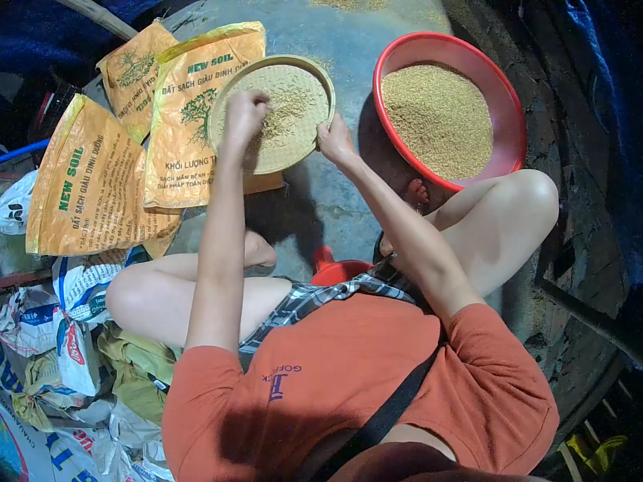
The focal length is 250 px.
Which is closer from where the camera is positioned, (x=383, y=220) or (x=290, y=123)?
(x=383, y=220)

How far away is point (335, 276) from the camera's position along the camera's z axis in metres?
0.520

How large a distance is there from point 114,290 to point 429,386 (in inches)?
15.79

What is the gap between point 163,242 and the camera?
640mm

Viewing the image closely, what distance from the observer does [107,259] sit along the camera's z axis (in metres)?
0.513

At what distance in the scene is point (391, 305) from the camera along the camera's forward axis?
342mm

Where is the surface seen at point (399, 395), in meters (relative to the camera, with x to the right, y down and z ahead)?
(0.073, 0.139, 0.183)

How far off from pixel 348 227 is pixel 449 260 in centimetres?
37.9

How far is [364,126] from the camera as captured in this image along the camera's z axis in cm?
63.5

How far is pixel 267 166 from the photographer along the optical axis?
0.442 metres

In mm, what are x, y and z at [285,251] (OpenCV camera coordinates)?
(-98, 28, 670)

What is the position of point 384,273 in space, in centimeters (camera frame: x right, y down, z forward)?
(11.1, 5.7, 42.2)

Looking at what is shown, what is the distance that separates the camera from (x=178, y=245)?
684mm

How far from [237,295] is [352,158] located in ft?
0.859

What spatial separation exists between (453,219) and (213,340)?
0.385 meters

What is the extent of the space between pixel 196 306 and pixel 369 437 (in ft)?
0.835

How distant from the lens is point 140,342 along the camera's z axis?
63.1 centimetres

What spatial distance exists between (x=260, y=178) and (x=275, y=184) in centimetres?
4.5

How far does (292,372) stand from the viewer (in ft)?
0.731
